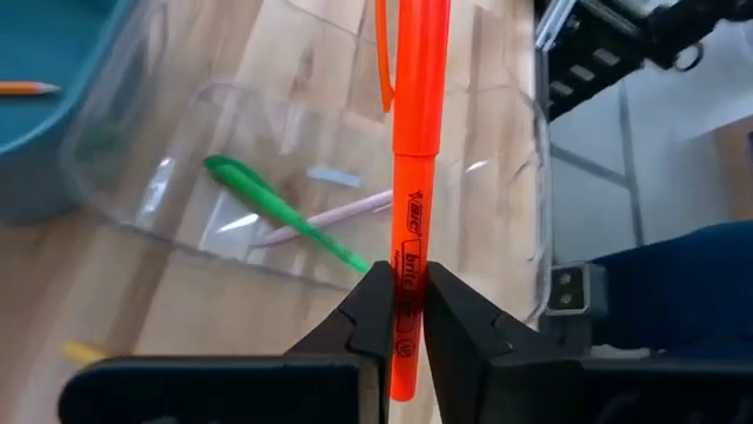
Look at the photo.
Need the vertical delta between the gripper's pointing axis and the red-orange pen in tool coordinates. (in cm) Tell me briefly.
Looks like 6.6 centimeters up.
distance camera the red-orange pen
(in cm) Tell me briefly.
That's 8.1 centimeters.
